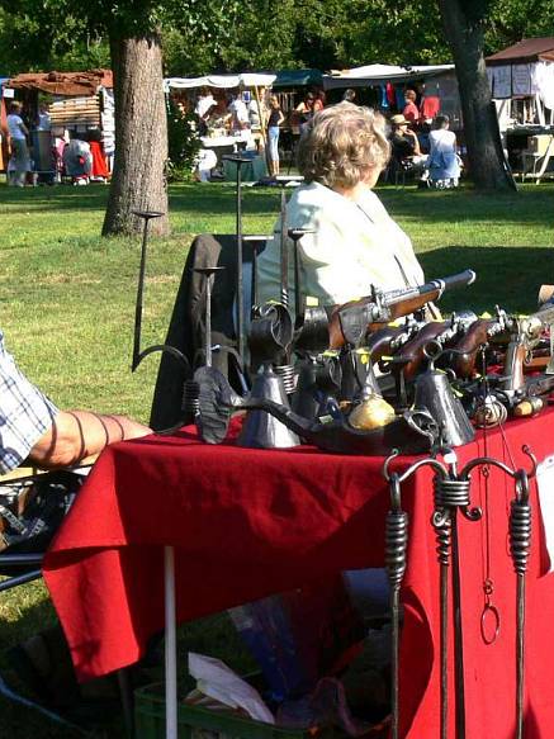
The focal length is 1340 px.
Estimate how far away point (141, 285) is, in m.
2.907
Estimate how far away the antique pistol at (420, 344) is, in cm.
301.6
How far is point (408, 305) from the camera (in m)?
3.338
